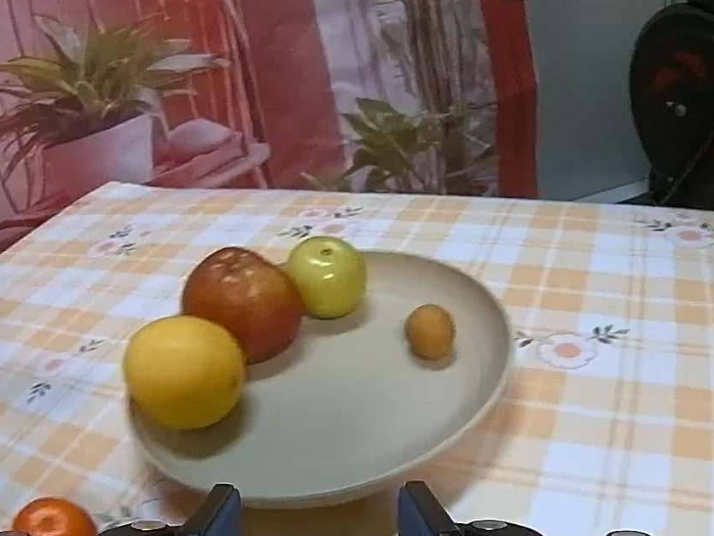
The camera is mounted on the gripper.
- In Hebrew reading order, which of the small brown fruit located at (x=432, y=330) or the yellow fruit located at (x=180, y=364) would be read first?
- the small brown fruit
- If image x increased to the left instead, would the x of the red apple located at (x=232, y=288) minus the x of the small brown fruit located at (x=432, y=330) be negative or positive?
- positive
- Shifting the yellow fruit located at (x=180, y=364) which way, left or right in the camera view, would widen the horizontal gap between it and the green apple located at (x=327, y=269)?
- left
